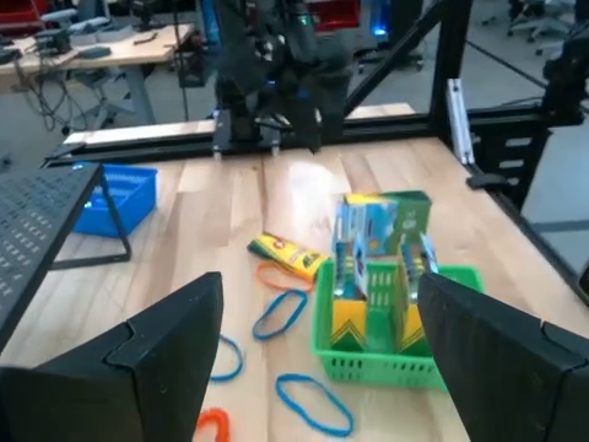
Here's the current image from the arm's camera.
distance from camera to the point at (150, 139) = 0.786 m
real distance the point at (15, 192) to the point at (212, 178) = 0.322 m
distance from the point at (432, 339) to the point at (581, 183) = 2.475 m
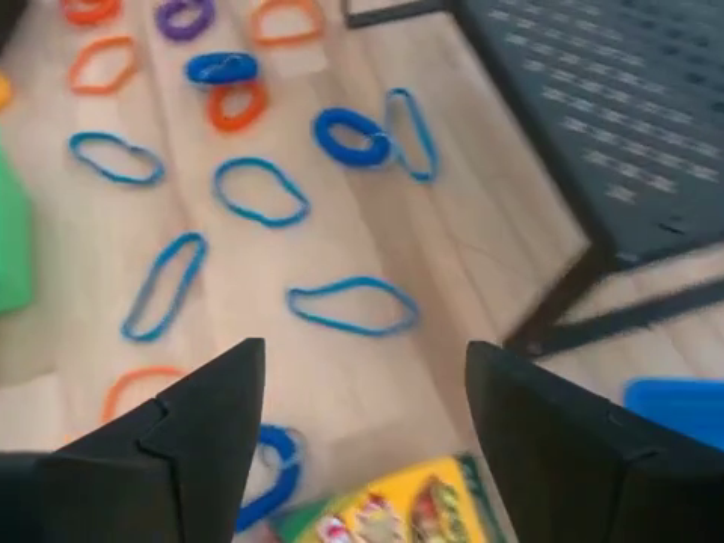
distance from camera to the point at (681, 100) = 0.175 m
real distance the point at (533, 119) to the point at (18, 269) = 0.287 m
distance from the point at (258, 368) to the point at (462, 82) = 0.343 m
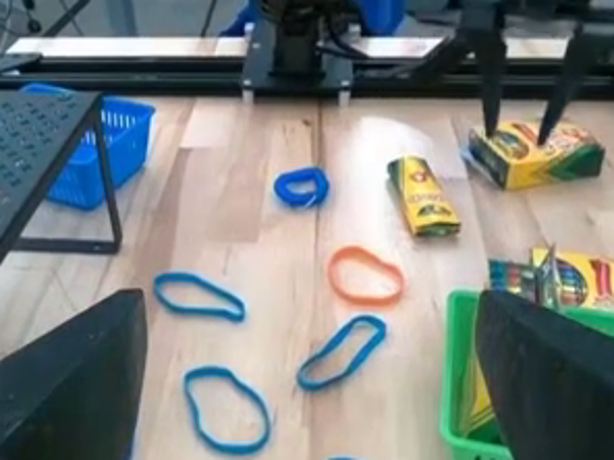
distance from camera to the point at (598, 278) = 0.477 m
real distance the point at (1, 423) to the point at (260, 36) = 0.795 m
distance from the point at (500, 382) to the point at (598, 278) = 0.412 m
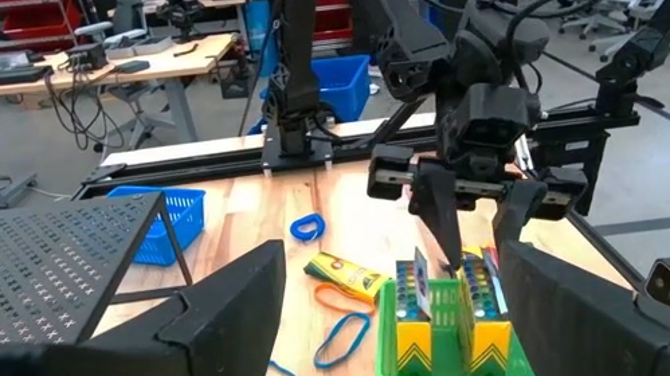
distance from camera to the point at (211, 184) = 0.766 m
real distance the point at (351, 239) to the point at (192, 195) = 0.235 m
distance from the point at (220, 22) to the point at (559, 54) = 2.975 m
